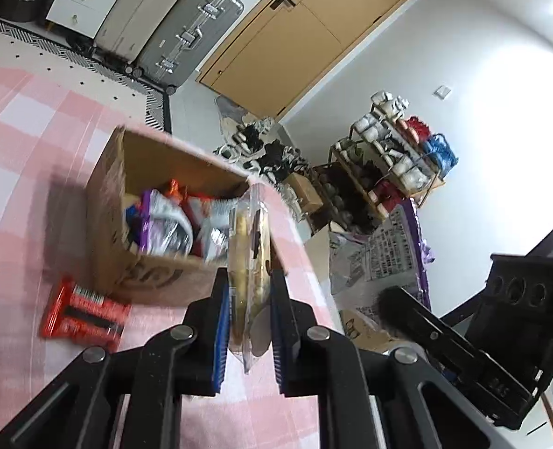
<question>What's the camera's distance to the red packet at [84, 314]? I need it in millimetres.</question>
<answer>231 mm or so.</answer>
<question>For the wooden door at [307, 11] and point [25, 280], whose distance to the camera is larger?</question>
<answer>I think the wooden door at [307, 11].</answer>
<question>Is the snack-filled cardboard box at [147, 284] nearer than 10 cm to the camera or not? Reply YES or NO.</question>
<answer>NO.</answer>
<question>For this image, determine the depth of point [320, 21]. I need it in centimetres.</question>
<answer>The depth is 275.0 cm.</answer>
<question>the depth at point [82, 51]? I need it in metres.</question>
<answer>It's about 1.415 m away.</answer>
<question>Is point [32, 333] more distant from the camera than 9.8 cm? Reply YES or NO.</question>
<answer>YES.</answer>
